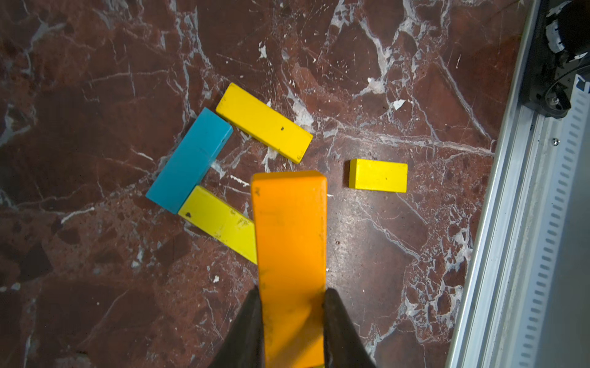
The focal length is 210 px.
approx. length of the blue block at (189, 161) (mm): 90
the blue block at (189, 161)_width (mm): 32
viewer distance to the orange block at (291, 229) (mm): 78
